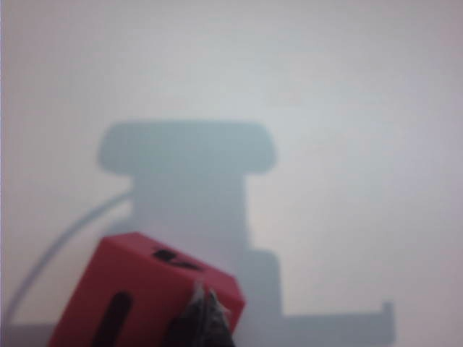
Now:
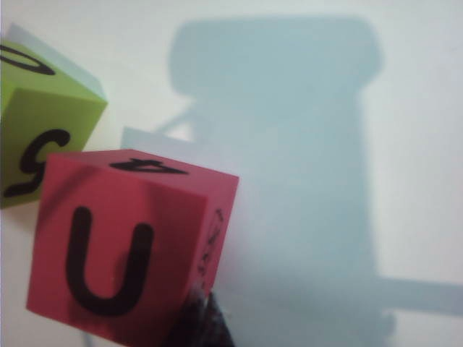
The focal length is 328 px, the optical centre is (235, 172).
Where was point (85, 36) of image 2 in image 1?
out of view
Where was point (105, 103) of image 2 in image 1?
out of view
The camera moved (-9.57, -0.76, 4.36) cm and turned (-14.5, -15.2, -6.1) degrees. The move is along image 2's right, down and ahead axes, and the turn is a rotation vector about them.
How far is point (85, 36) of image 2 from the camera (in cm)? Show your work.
In image 1: out of view, so can't triangulate
Depth: about 14.7 cm
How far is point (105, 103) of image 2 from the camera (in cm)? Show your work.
In image 1: out of view, so can't triangulate
Depth: about 14.5 cm
